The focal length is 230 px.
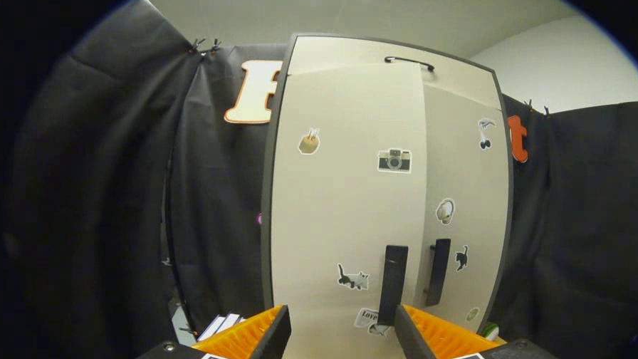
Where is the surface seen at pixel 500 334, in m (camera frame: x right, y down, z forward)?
(0.984, 0.934, 0.651)

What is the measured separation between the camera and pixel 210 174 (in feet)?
2.393

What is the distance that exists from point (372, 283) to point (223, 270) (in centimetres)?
61.0

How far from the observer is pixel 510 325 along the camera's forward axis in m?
0.652

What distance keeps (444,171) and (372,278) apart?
0.252m

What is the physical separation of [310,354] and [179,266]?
0.584 m

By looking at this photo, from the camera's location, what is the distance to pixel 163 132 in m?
0.630

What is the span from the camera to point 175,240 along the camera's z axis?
65.8 centimetres

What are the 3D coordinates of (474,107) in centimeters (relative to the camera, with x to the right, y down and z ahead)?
(32.4, -19.2, 38.5)

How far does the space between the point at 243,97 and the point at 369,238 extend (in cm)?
70.8

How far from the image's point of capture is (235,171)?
73.9cm

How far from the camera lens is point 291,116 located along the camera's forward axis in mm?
388

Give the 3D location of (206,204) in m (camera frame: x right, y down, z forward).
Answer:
(-0.392, 0.083, 0.716)

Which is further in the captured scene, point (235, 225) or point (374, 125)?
point (235, 225)

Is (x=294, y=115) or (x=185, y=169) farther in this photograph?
(x=185, y=169)

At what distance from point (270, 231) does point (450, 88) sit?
1.604ft

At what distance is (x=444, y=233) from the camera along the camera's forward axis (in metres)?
0.357

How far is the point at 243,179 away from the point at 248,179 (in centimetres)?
1.9

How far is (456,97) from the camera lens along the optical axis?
389 mm

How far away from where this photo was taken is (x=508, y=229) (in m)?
0.353
